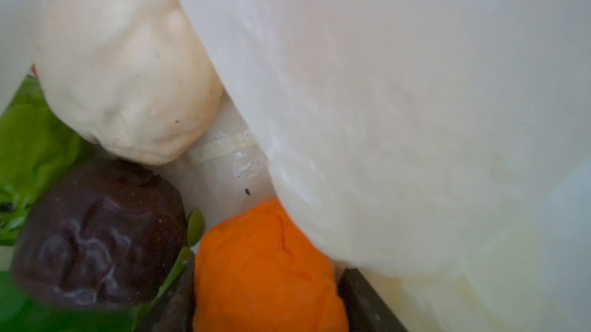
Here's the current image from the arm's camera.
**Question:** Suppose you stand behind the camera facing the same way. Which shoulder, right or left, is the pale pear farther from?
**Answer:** Right

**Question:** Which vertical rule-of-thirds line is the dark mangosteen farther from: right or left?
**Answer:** Right

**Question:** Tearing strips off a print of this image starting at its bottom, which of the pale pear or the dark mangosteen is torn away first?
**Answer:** The dark mangosteen

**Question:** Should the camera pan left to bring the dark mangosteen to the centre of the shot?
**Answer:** Yes

